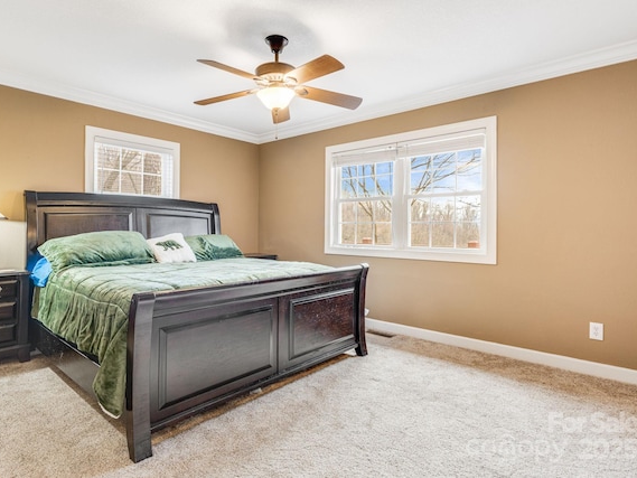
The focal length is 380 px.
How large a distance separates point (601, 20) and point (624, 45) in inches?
19.0

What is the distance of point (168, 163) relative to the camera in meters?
4.52

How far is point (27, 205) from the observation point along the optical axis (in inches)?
130

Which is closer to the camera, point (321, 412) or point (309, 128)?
point (321, 412)

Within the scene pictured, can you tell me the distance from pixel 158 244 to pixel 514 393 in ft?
10.7

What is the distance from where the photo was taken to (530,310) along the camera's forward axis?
131 inches

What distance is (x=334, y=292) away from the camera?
3.05 m

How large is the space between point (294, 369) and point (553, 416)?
5.37 feet

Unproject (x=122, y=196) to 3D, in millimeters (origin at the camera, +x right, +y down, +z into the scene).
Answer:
(-2099, -455, 3956)

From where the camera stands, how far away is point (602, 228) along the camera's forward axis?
298cm

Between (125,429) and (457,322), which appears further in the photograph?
(457,322)

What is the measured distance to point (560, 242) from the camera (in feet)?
10.4

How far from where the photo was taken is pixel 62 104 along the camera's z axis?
3605mm

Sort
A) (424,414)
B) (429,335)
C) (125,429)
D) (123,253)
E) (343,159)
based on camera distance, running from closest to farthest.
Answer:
(125,429)
(424,414)
(123,253)
(429,335)
(343,159)

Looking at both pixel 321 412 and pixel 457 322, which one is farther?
pixel 457 322

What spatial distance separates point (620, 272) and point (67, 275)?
4091 mm

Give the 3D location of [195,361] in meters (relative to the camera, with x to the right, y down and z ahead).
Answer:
(-0.69, 0.68, 2.08)

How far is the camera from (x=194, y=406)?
6.82 feet

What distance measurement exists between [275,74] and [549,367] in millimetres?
3126

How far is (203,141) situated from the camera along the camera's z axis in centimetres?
483

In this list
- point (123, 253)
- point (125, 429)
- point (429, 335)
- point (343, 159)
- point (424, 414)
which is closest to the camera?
point (125, 429)

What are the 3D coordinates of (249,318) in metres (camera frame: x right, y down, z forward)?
(-0.44, 0.50, 2.37)

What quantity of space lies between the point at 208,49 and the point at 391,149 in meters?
2.15
